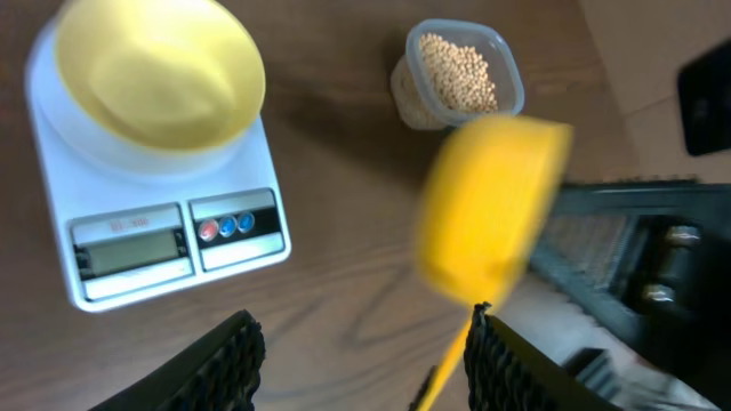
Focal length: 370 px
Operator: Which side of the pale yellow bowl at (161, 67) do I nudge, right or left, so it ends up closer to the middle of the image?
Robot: left
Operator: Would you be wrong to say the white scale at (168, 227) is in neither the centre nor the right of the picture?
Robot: no
